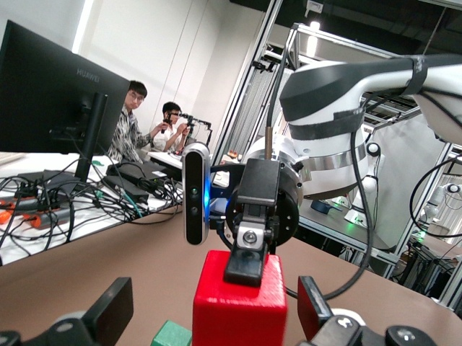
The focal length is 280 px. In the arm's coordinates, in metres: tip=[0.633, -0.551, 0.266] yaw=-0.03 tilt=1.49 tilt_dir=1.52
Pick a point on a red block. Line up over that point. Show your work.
Red block: pixel (233, 313)
Where the gripper would land: (215, 281)
Error right in the image ≈ 0.011 m
Error up in the image ≈ -0.027 m
Image right, in the arm's axes = (cos(yaw), sin(yaw)) = (cos(-0.03), sin(-0.03)) = (1.000, -0.030)
Image up, in the arm's axes = (-sin(yaw), cos(yaw)) = (0.030, 1.000)
Move = error right · image right + error up · image up = 0.011 · (1.000, -0.030) + (-0.027) · (0.030, 1.000) = (0.010, -0.027) m
Target = tip + move = (0.633, -0.551) + (0.010, -0.027) = (0.643, -0.578) m
Length of the move = √(0.010² + (-0.027)²) = 0.029 m
Already lined up (within 0.02 m)? 0.029 ≥ 0.02, so no
